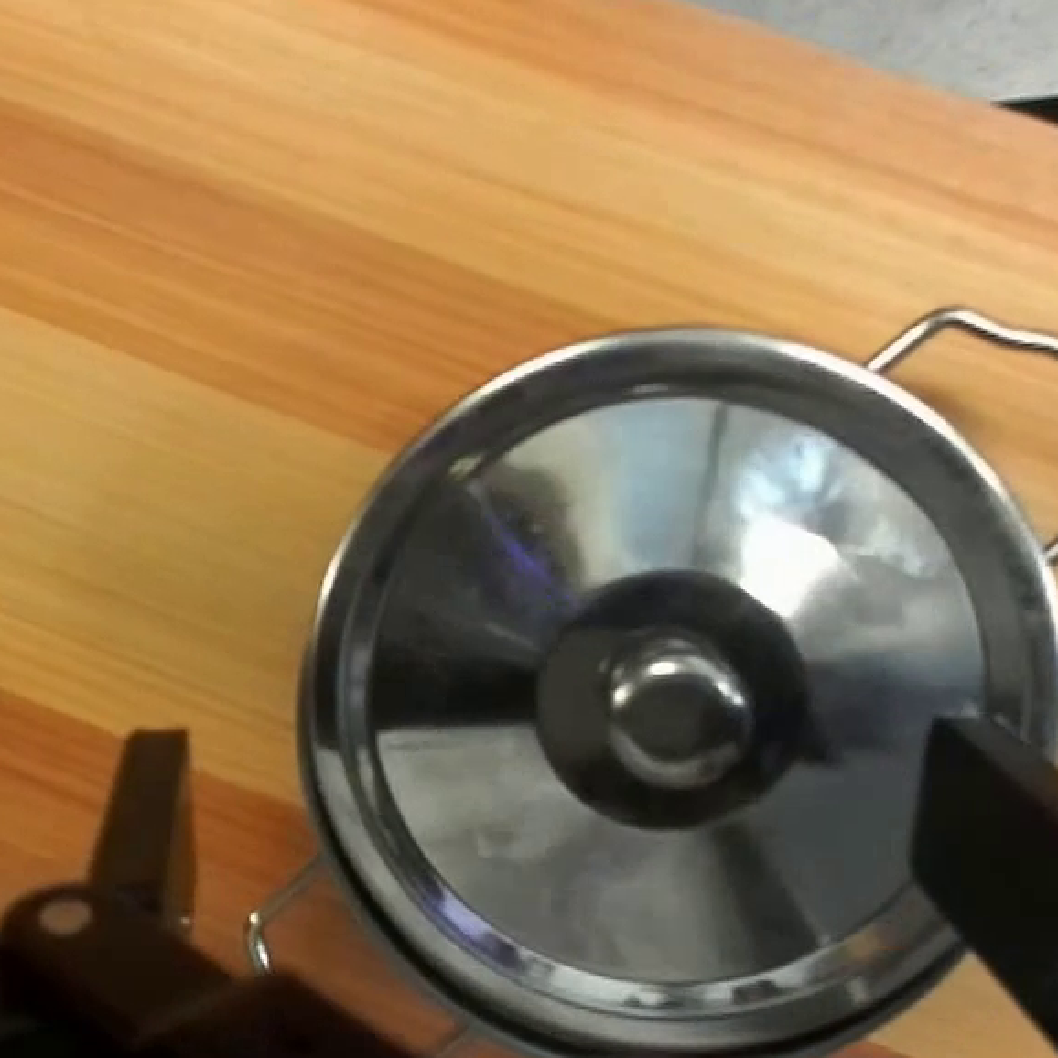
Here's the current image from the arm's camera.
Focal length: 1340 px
I need the width of the round knob. Give it in millimetres. Leave out the unit.
21

What's the camera depth reading for the round knob? Give it in millimetres. Leave out the unit.
203

